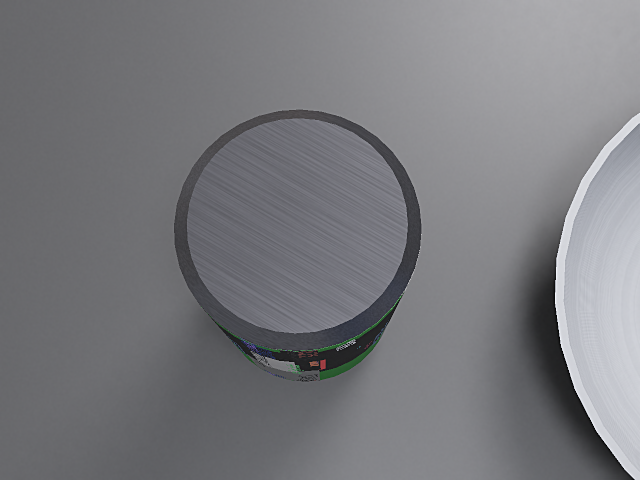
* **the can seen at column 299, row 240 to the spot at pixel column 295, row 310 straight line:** 2 cm
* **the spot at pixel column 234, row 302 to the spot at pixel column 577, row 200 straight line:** 15 cm
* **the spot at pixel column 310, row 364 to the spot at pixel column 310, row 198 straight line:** 6 cm
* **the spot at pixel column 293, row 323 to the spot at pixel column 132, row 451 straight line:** 14 cm
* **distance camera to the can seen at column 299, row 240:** 24 cm
